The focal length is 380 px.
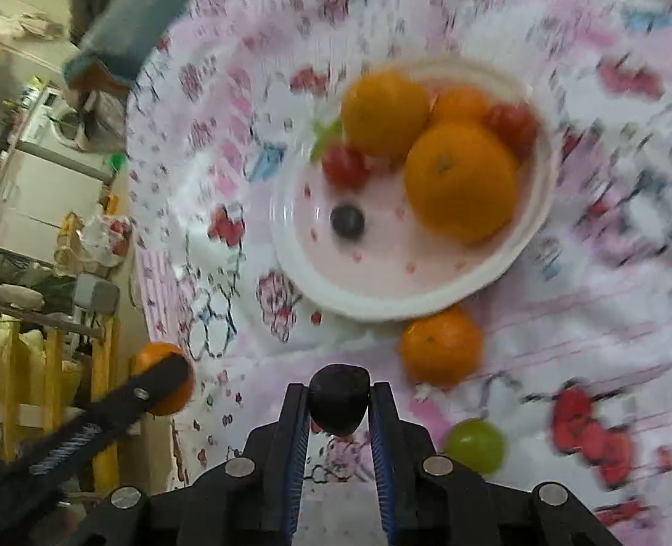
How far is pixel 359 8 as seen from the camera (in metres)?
0.326

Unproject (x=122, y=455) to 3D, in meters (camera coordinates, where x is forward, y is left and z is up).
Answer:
(1.228, 0.865, -0.720)

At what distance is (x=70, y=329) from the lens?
117.9 cm

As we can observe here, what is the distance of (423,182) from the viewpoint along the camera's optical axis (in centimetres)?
18.4

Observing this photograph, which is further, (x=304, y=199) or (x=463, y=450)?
(x=304, y=199)

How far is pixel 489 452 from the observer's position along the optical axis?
0.156 meters

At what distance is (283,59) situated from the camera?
36.1 centimetres

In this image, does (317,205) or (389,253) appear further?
(317,205)

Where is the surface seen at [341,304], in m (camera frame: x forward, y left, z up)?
(0.220, -0.003, -0.018)

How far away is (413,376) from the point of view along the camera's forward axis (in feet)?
0.626

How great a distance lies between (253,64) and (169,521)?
1.380 ft

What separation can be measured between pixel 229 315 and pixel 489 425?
21.3 cm

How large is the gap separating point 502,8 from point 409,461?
0.323 metres

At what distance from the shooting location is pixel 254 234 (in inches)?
11.85

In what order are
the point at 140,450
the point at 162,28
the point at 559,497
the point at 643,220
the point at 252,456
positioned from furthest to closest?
the point at 140,450, the point at 162,28, the point at 643,220, the point at 252,456, the point at 559,497

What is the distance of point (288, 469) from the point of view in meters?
0.076

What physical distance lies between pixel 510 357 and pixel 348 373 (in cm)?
10.1

